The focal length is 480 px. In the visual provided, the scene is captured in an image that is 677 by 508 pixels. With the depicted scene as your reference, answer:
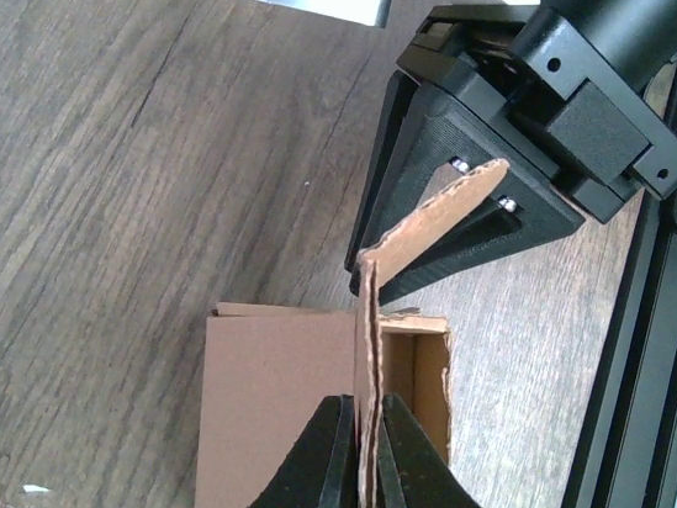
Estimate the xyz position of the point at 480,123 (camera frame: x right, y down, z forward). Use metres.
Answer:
(0.040, -0.037, 0.134)

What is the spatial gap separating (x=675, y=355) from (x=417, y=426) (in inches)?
11.11

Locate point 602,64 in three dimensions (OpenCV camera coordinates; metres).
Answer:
(0.063, -0.045, 0.110)

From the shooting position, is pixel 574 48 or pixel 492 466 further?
pixel 492 466

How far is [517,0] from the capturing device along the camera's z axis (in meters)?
0.127

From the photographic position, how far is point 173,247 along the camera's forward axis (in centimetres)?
26.3

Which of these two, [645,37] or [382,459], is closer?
[382,459]

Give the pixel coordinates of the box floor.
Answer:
(426, 397)

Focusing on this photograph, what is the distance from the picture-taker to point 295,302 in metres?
0.266

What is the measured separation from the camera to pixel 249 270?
0.266 metres

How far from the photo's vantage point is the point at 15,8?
10.78 inches

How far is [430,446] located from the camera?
0.070 metres

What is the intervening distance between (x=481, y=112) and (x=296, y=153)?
160 mm

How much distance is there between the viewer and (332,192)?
277mm

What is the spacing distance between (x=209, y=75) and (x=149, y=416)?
0.189 metres

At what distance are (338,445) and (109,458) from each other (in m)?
0.219

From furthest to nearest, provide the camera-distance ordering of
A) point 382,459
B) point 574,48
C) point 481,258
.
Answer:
point 481,258
point 574,48
point 382,459

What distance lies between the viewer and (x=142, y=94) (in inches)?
10.79
